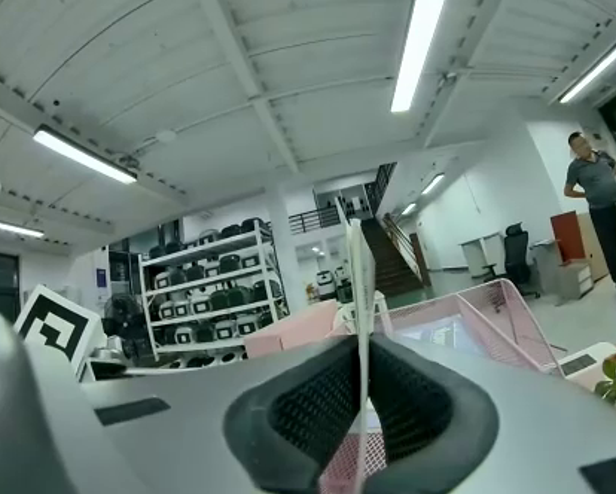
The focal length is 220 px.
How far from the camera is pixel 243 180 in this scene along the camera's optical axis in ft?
11.222

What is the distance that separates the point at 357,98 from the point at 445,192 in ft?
11.101

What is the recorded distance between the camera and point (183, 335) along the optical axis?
10.019 ft

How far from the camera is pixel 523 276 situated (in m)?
2.035

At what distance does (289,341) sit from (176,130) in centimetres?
262.3

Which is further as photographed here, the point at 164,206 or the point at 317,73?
the point at 164,206

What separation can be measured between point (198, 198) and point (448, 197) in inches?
190.73

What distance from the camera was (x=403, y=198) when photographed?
4.847m

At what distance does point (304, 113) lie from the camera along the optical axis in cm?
224.1

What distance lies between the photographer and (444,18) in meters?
1.045

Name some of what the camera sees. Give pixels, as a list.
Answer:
- notebook (360, 290)

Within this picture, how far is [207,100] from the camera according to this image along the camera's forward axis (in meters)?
1.843

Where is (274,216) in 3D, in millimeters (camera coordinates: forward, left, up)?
(3288, 486, 431)

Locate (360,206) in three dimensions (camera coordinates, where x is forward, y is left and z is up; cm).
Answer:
(621.6, -147.9, 116.8)

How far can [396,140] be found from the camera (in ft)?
9.793

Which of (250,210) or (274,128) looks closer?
(274,128)

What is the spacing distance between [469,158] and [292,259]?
11.719 feet

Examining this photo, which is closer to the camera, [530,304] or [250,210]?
[530,304]
